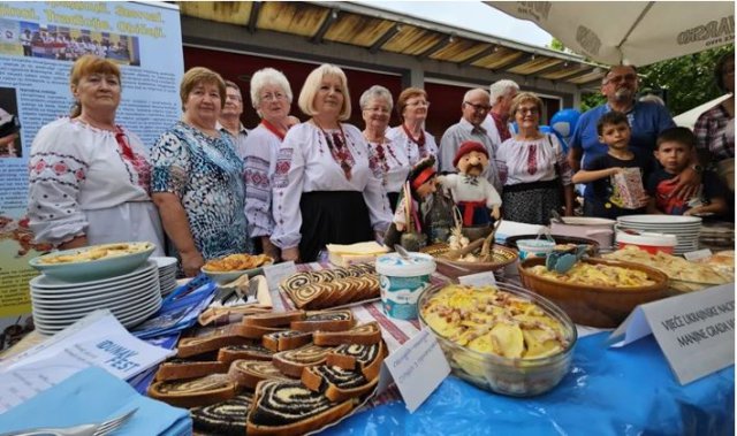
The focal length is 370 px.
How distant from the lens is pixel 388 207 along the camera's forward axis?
2.17 m

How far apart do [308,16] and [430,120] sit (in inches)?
123

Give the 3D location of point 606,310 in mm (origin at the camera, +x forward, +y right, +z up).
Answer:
(864, 558, -216)

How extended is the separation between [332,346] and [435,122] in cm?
630

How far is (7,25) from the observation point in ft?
6.84

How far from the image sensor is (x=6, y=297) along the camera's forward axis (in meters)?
2.17

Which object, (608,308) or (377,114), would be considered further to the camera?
(377,114)

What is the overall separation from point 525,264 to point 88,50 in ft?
9.38

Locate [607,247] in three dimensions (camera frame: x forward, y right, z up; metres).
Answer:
(1.52, 0.99, -0.12)

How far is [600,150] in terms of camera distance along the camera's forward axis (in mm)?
2426

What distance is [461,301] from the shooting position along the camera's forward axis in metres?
0.83

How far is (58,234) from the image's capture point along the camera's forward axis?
1.49 m

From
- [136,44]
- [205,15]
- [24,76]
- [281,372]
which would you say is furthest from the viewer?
[205,15]

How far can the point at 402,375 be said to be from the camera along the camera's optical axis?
61 centimetres

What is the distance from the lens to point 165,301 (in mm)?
1110

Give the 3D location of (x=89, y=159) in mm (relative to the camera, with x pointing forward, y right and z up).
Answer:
(1567, -1188, 250)

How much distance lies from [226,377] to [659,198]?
2359 mm

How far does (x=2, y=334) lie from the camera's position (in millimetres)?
2193

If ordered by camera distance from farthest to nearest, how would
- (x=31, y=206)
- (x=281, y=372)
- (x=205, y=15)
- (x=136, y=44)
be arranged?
1. (x=205, y=15)
2. (x=136, y=44)
3. (x=31, y=206)
4. (x=281, y=372)

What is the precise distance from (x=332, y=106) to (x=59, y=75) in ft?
5.79

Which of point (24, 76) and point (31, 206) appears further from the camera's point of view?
point (24, 76)

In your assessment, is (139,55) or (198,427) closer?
(198,427)

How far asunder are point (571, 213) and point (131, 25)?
11.2 ft
